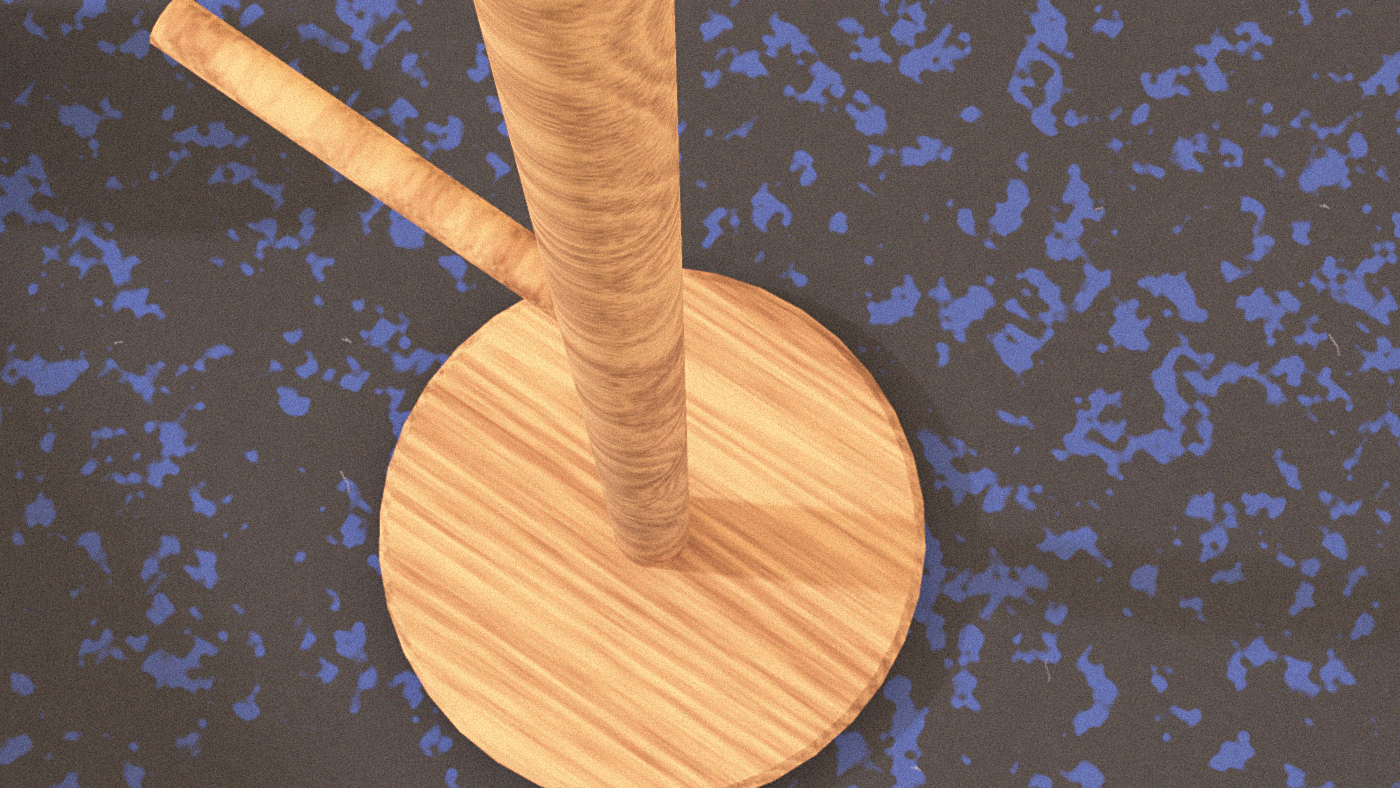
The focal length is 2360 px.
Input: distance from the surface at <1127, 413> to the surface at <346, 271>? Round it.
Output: Roughly 9 inches in a straight line.
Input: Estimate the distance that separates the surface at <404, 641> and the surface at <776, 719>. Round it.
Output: About 4 inches apart.
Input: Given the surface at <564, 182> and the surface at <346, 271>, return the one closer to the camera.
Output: I'd say the surface at <564, 182>.
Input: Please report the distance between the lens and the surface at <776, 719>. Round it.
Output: 24 inches from the camera.
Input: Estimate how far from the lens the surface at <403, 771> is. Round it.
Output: 25 inches, roughly.
